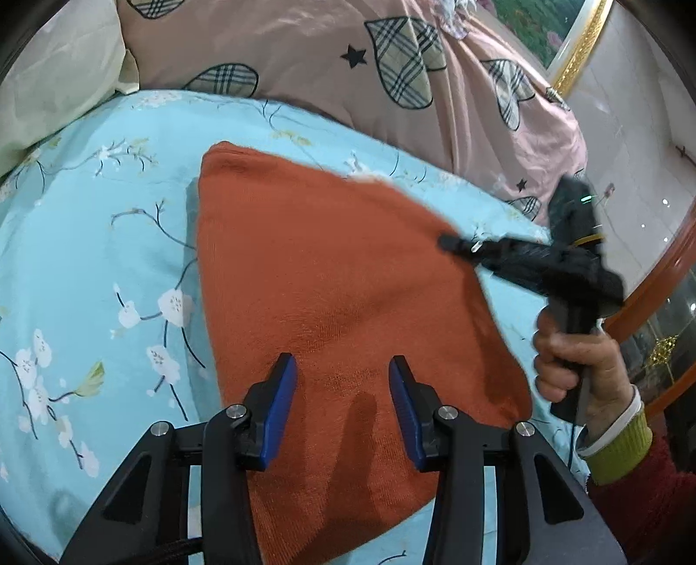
What's the depth of the orange knit garment at (330, 278) in this frame? Answer in a sentence. (Use "not visible" if it's out of view.)

That's 0.178 meters.

